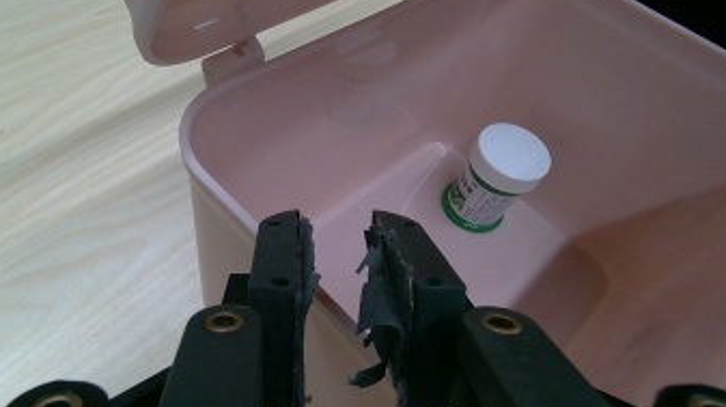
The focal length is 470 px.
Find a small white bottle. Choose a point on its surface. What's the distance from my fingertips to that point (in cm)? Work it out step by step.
Where the fingertips would meet: at (337, 259), depth ≈ 11.4 cm
Small white bottle: at (507, 169), depth ≈ 24.0 cm
Ahead = object depth − fingertip depth = 24.0 − 11.4 = 12.6 cm
Right of the fingertips ≈ 9.9 cm
Down from the fingertips ≈ -3.8 cm
Distance = √(ahead² + right² + down²) = √(12.6² + 9.9² + (-3.8)²) = 16.5 cm
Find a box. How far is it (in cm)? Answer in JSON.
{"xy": [326, 132], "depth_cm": 21.1}
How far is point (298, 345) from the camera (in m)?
0.079
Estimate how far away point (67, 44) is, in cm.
33.0
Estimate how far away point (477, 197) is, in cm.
26.2
